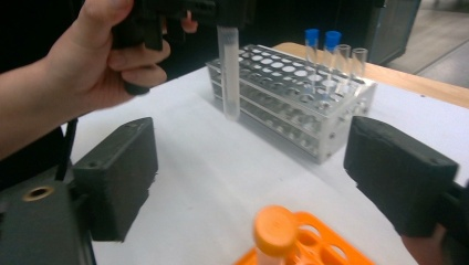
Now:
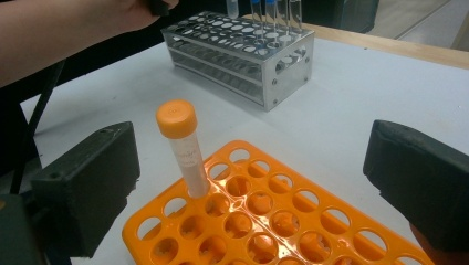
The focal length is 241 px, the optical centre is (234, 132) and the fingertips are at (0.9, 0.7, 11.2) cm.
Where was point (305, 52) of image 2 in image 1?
[364, 102]
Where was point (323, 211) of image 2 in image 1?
out of view
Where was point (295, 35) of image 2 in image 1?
[356, 86]
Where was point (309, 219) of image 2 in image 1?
out of view
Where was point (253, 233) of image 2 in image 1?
out of view
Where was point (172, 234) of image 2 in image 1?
out of view
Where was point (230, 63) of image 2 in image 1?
[280, 107]
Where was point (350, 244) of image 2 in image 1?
out of view
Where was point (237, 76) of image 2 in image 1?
[288, 123]
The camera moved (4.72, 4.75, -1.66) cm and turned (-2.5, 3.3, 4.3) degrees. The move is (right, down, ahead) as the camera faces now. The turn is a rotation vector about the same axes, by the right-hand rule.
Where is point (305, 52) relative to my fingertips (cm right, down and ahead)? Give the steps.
Match in image 1: (364, 102)
Lens distortion: small
Without the rotation = (364, 102) rotated by (2.5, -3.3, -4.3) degrees = (345, 83)
Shift in x = 345 - 305 = 40 px
Pixels from centre = 345 - 234 = 111 px
Depth = (focal length * move right - pixels from centre * move ahead) / shift = (241 * 4.72 - 111 * (-1.66)) / 40 = (1137.52 - (-184.26)) / 40 = 1321.78 / 40 = 33.0 cm
Right of the camera ≈ 9.9 cm
Down from the camera ≈ -11.0 cm
Offset = (right, down, depth) - fingertips = (9.9, -11.0, 33.0) - (0.9, 0.7, 11.2) = (9.0, -11.7, 21.8) cm
If I closed now, would that point be between the fingertips? no
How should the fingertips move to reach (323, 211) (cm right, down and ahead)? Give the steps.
Match in image 1: out of view, so can't triangulate
Depth ≈ 16.1 cm
Right of the camera = (x - centre x) * depth / focal length = (323 - 234) * 16.1 / 241 = 5.9 cm
Down from the camera = (y - centre y) * depth / focal length = (211 - 132) * 16.1 / 241 = 5.3 cm
Offset = (right, down, depth) - fingertips = (5.9, 5.3, 16.1) - (0.9, 0.7, 11.2) = (5.0, 4.6, 4.9) cm
If I closed now, would that point be between the fingertips? no
